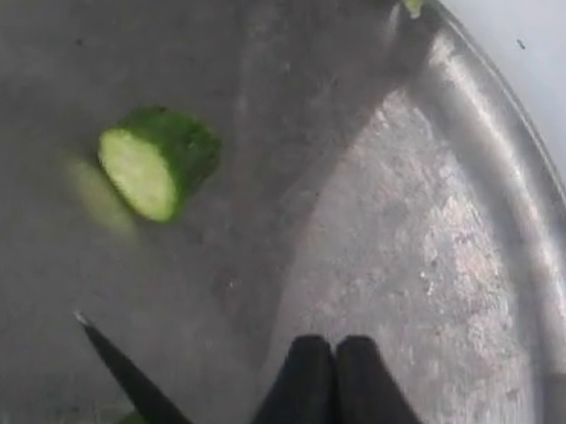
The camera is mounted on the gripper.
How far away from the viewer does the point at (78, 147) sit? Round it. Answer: Along the camera's viewing axis, the point at (78, 147) is 0.18 m out.
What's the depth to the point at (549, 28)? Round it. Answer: The point at (549, 28) is at a depth of 0.30 m.
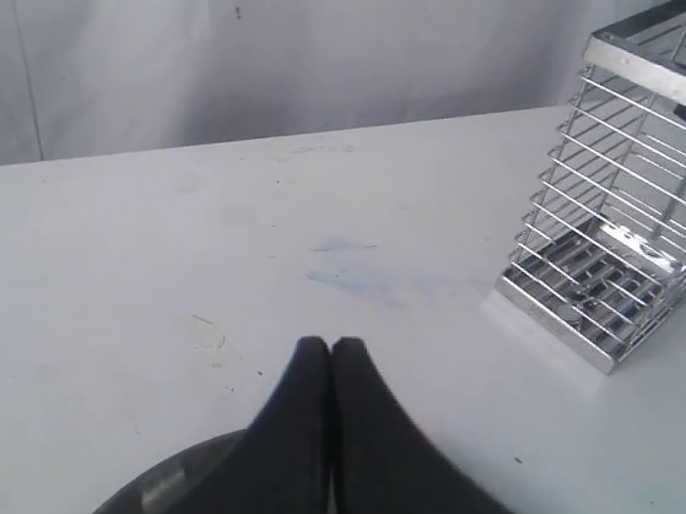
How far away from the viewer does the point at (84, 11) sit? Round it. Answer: Along the camera's viewing axis, the point at (84, 11) is 0.53 m out.
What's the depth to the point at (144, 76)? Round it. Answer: The point at (144, 76) is at a depth of 0.58 m.
